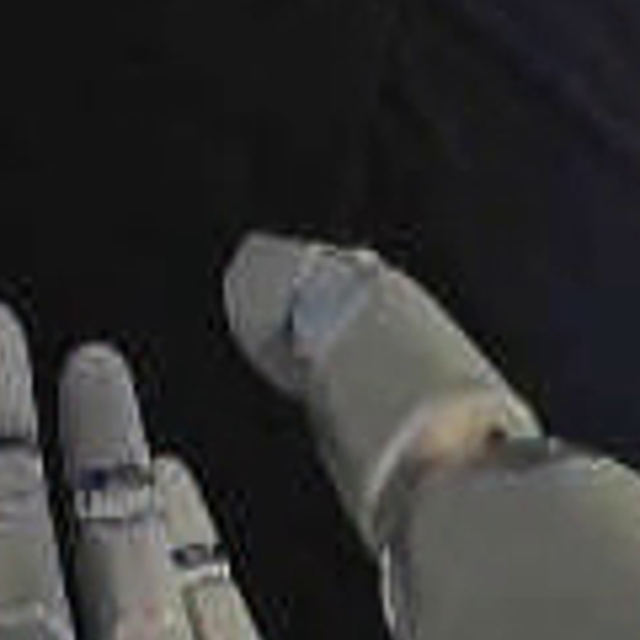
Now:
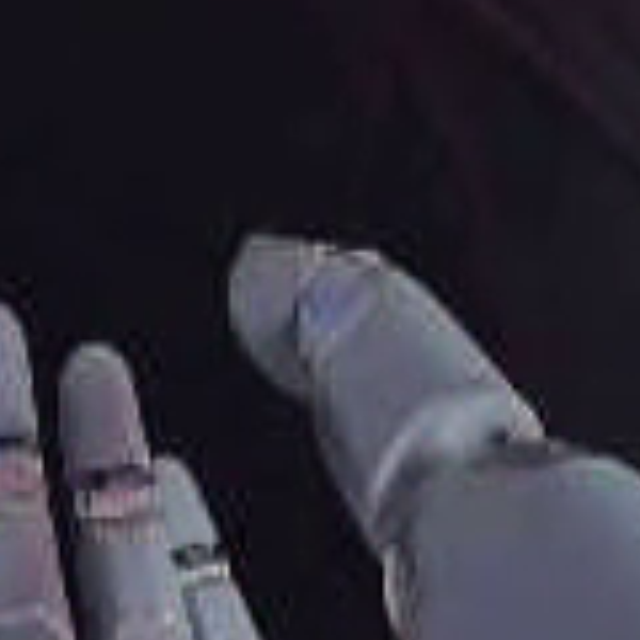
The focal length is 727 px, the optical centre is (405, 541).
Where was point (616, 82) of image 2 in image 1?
[612, 84]
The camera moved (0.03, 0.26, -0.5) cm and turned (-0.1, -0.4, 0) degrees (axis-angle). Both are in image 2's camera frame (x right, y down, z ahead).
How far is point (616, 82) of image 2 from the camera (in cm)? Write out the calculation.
Match in image 1: (612, 84)
Lens distortion: too large to triangulate
Depth by eye: about 103.5 cm
